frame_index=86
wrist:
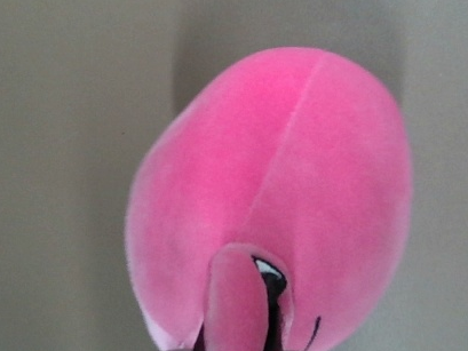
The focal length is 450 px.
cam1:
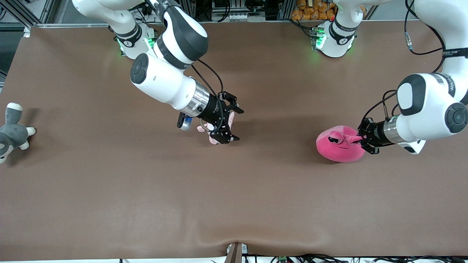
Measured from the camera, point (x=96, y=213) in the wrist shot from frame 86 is 36 cm away.
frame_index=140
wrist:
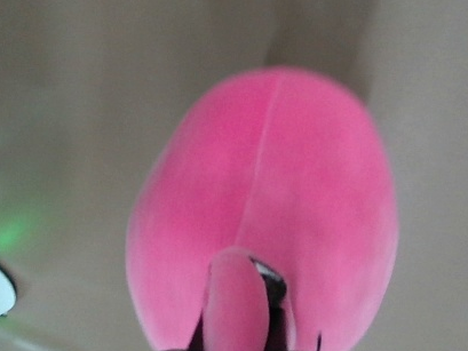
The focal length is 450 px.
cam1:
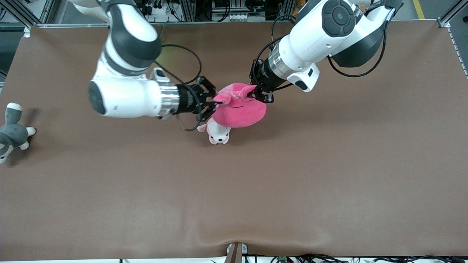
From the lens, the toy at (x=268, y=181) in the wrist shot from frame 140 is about 16 cm away.
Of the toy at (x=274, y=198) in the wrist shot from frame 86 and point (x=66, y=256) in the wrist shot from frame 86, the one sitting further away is point (x=66, y=256) in the wrist shot from frame 86.
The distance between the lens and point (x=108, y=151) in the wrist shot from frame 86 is 34 cm.
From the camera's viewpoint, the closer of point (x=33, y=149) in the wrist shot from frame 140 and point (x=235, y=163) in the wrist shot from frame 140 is point (x=235, y=163) in the wrist shot from frame 140.
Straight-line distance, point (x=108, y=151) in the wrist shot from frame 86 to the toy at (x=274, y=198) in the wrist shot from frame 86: 21 cm.
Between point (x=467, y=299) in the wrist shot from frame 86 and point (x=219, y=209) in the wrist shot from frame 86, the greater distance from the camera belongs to point (x=467, y=299) in the wrist shot from frame 86.
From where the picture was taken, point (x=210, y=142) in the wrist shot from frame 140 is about 17 cm away.
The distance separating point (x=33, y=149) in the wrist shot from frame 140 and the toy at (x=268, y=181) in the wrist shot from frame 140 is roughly 57 cm.
